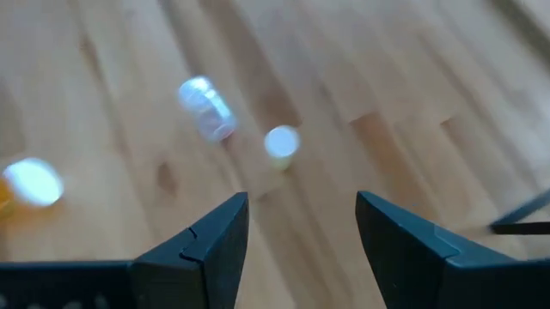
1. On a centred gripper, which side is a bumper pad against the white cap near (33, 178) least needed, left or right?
right
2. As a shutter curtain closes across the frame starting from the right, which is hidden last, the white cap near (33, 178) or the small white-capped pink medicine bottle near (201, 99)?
the white cap
